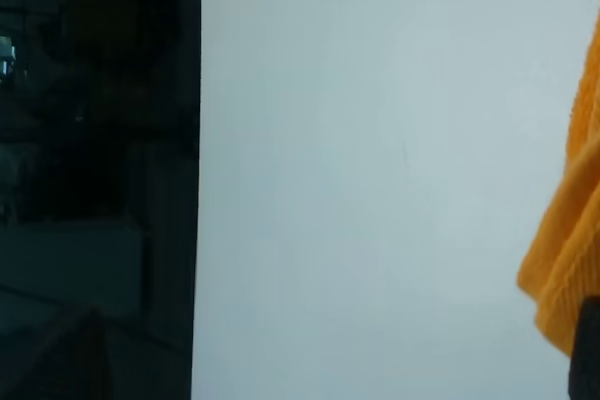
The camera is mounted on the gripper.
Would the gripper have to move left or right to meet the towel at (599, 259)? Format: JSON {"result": "right"}
